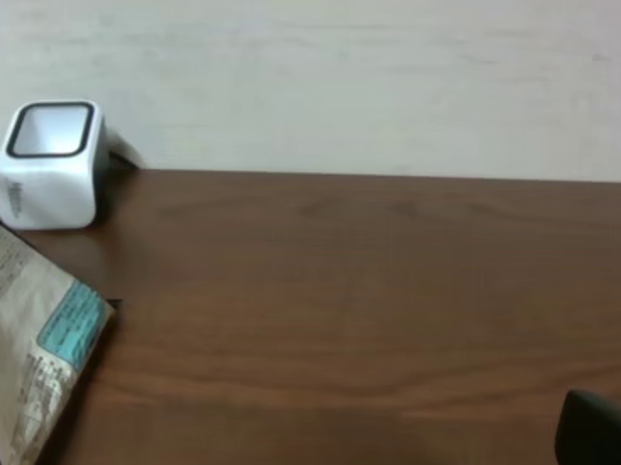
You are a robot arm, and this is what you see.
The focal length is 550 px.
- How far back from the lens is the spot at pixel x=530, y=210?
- ~0.55 m
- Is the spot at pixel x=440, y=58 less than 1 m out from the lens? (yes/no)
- Yes
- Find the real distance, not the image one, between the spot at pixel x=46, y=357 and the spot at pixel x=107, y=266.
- ~0.16 m
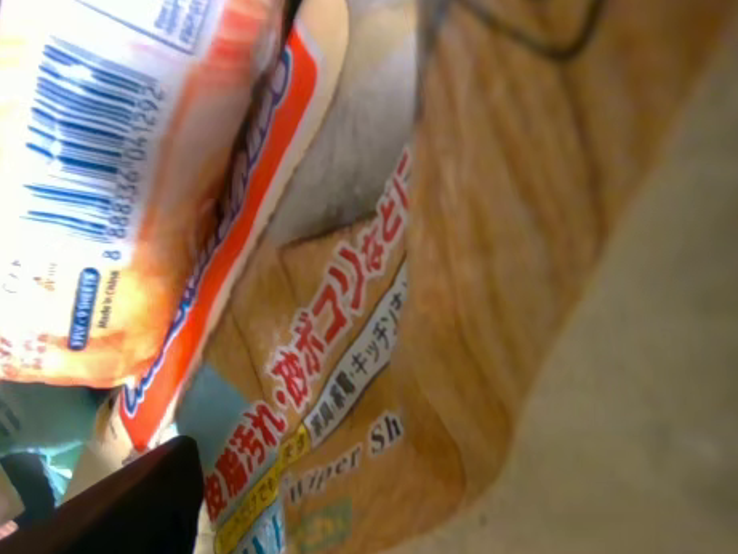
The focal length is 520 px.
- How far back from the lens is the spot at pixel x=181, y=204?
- ~0.07 m
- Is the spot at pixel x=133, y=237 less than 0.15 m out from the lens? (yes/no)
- Yes
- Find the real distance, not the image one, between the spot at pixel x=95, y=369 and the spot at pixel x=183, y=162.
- ~0.04 m
